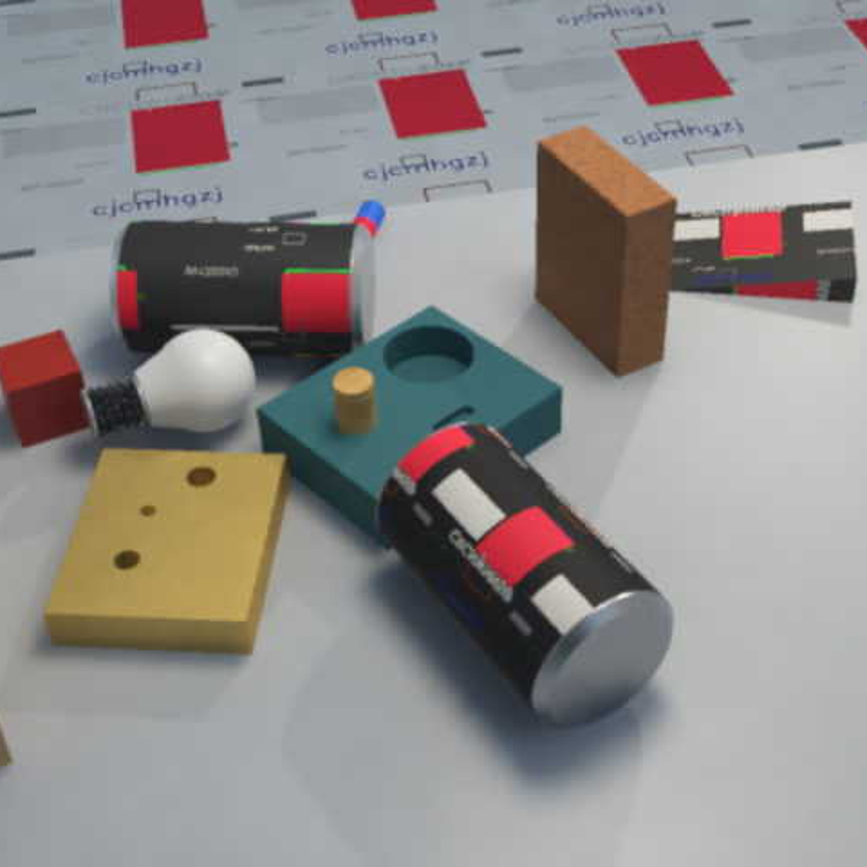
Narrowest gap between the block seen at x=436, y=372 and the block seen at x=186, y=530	5 mm
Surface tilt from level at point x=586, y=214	90 degrees
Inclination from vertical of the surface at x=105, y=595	90 degrees
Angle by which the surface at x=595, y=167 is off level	0 degrees
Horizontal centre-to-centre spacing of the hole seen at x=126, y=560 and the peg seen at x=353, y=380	120 mm
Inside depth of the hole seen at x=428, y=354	19 mm
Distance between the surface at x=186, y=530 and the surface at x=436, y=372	156 mm
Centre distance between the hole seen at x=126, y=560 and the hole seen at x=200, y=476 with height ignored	56 mm
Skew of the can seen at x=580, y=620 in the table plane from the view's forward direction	30 degrees
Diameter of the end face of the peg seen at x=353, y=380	18 mm
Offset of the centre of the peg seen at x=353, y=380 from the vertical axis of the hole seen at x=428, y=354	57 mm
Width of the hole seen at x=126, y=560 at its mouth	11 mm
